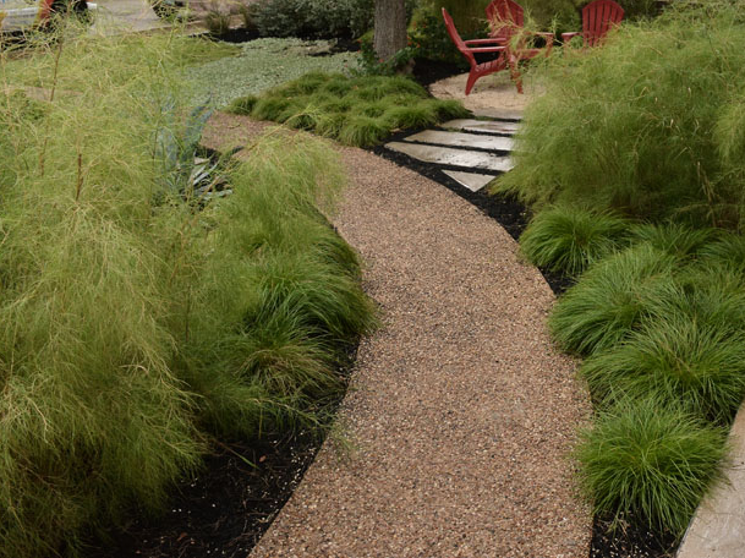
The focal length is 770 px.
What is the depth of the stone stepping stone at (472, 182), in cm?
552.7
